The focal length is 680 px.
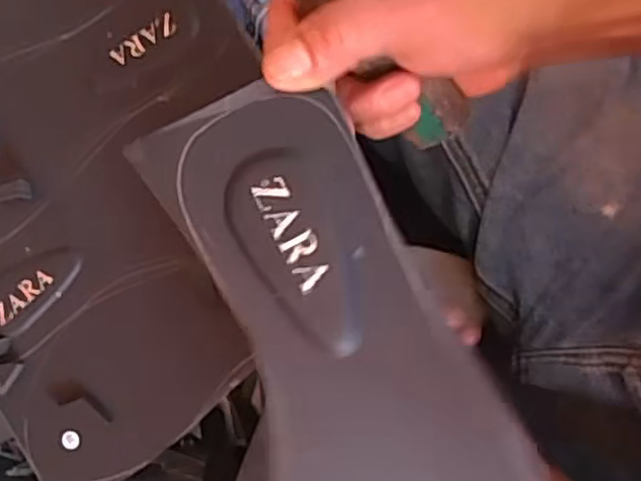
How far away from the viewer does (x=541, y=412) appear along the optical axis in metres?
0.403

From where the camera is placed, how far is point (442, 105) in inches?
11.92

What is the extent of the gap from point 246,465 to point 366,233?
238mm

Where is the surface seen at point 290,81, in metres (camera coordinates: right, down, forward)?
(-0.013, -0.058, 0.257)

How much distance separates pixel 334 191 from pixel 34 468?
278 millimetres

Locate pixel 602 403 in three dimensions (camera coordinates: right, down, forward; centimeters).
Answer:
(15.1, 9.1, 39.0)

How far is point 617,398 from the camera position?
0.387 m

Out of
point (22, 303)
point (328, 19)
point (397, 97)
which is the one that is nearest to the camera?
point (328, 19)

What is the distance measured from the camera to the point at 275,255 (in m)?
0.262

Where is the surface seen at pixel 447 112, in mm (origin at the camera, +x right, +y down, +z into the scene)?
(52, -53, 306)

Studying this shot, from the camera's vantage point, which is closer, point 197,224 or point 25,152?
point 197,224

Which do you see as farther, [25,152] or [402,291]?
[25,152]

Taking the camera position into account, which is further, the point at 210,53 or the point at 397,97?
the point at 210,53

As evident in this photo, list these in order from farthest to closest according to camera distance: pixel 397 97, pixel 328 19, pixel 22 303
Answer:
pixel 22 303, pixel 397 97, pixel 328 19

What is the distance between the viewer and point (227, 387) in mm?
398

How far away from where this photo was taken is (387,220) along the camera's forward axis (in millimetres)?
268

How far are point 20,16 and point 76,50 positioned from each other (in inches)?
1.72

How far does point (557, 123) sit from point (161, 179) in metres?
0.251

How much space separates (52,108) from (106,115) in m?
0.039

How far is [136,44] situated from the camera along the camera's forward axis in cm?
42.1

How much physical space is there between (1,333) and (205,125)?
0.771 ft

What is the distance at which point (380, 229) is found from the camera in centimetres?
26.6

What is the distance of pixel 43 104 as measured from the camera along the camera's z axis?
425 millimetres
